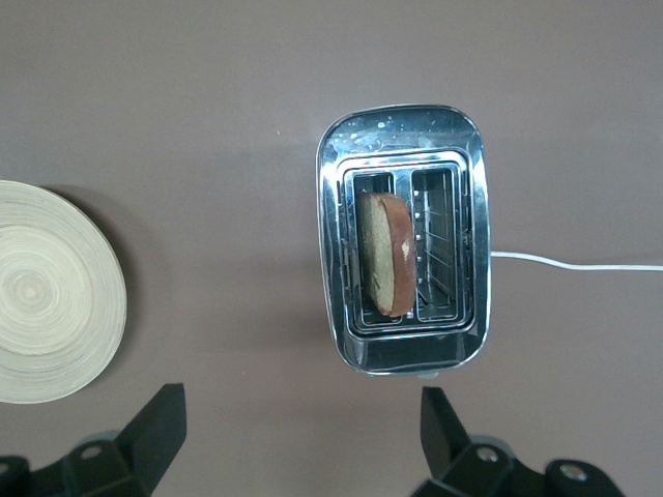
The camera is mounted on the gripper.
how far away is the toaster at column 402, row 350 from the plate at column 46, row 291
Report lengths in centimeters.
49.8
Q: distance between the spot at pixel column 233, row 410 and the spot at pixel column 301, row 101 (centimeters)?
44.2
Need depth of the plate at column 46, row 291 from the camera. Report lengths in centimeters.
55.2
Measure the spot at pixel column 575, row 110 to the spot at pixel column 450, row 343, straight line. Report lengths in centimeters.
37.0
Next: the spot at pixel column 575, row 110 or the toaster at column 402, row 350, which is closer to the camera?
toaster at column 402, row 350
